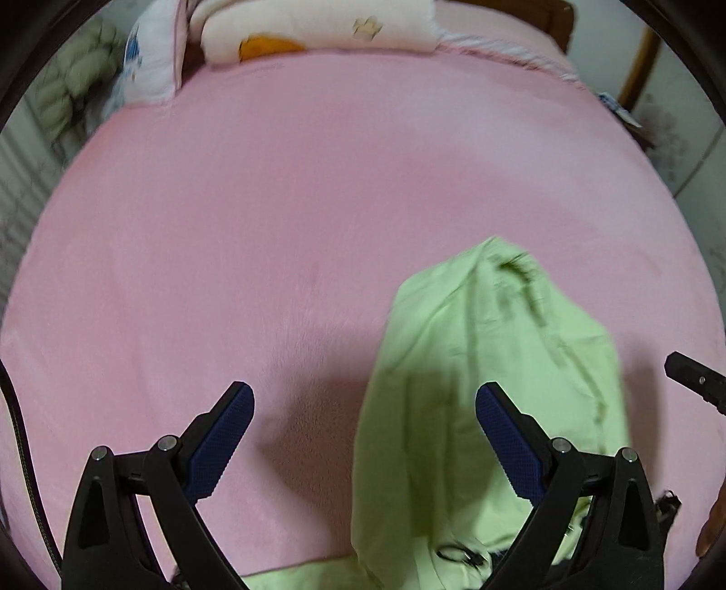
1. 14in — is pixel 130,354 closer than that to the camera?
yes
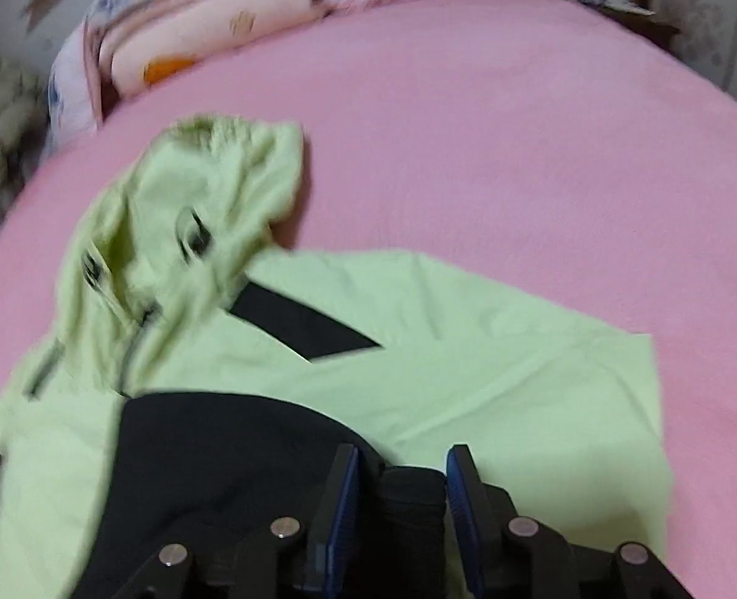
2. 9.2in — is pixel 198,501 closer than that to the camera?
yes
